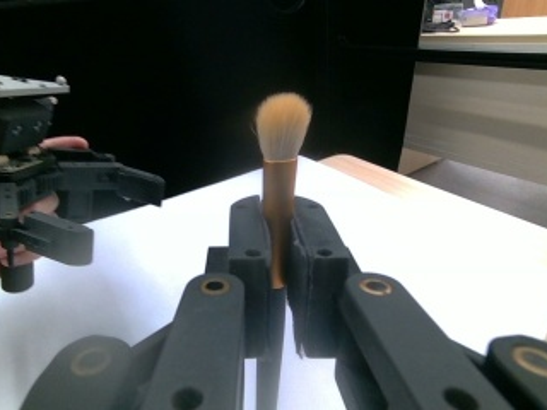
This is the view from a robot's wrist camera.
point x=272, y=79 z-depth = 1.44 m
range point x=16, y=226 to point x=460, y=168 = 2.07 m
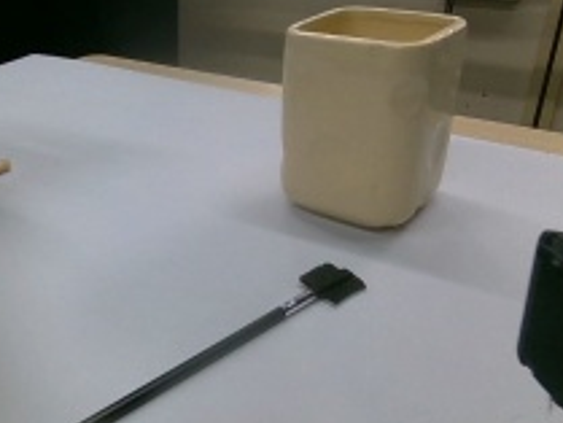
point x=106, y=1 z-depth = 1.50 m
range point x=106, y=1 to point x=418, y=292 = 1.44 m
